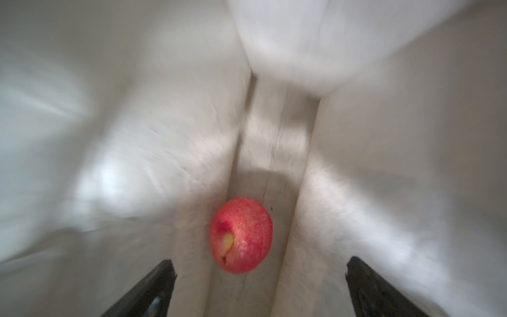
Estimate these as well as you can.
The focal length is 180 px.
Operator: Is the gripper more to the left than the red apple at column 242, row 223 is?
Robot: No.
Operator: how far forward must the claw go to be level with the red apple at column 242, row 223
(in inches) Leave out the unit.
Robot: 2.1
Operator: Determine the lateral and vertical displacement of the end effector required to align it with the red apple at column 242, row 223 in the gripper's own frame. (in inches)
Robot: left 0.5 and down 0.9
